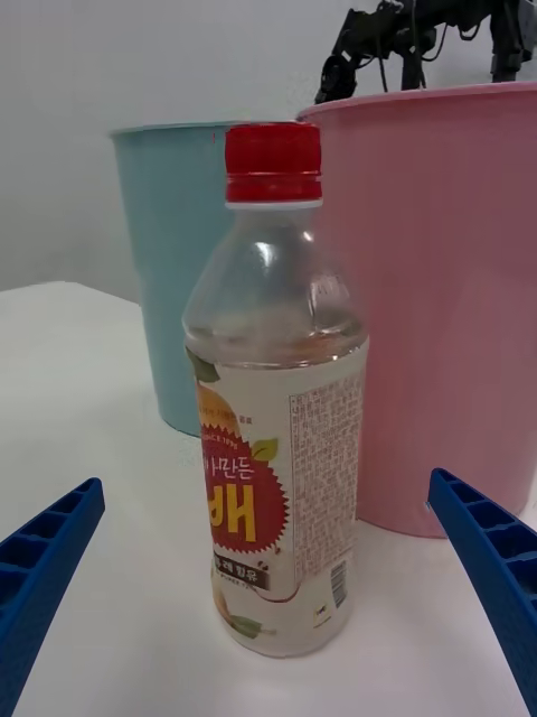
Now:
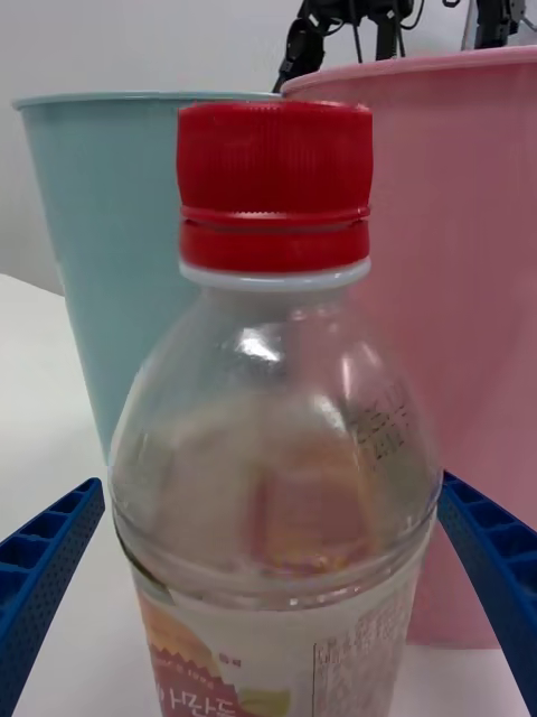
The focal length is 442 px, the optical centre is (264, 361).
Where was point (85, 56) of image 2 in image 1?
[140, 95]
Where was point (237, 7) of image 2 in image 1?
[277, 45]
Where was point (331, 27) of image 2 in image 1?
[362, 61]
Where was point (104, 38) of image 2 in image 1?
[157, 79]
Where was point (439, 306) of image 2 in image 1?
[391, 255]
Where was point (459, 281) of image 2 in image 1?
[402, 237]
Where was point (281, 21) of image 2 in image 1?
[318, 56]
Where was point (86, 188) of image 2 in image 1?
[157, 192]
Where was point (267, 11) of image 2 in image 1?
[306, 47]
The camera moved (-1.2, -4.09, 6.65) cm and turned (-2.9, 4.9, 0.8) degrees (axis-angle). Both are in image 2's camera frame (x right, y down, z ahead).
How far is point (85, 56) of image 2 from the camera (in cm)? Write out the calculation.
Same point in image 1: (140, 95)
Lens distortion: too large to triangulate
Depth by eye: about 125.8 cm
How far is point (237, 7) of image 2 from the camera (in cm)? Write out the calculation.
Same point in image 1: (277, 45)
Lens distortion: too large to triangulate
Depth by eye: about 160.6 cm
